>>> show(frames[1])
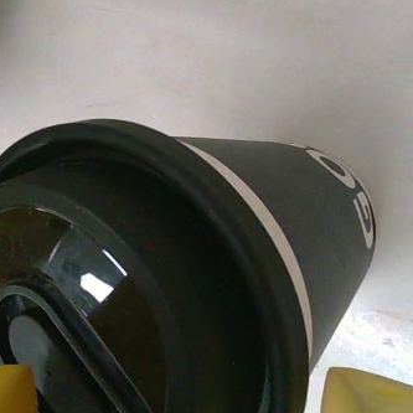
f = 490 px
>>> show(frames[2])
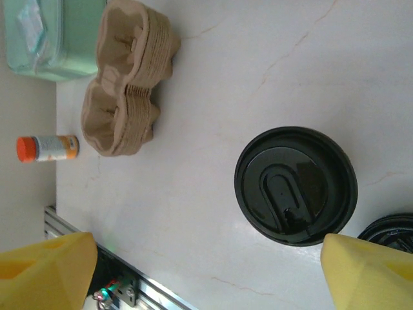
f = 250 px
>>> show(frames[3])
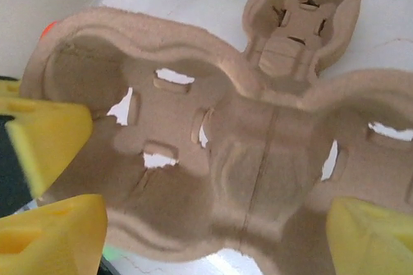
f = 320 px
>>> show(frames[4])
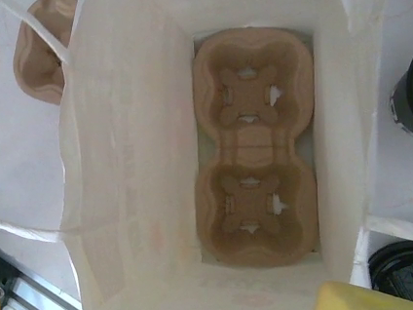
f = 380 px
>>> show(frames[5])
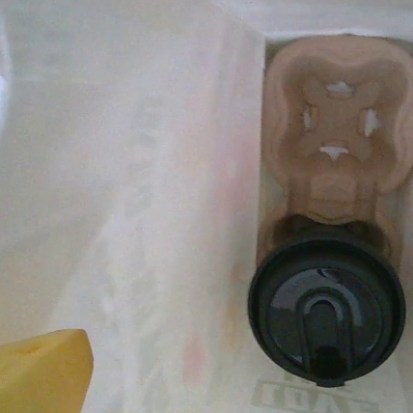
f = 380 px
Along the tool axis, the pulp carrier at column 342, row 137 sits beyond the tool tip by 8.7 in.
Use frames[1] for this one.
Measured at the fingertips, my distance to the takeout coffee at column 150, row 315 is 1.0 in.
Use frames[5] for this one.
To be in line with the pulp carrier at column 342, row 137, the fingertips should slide 2.4 in right.
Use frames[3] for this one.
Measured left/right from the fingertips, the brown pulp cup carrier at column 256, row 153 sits 0.6 in right.
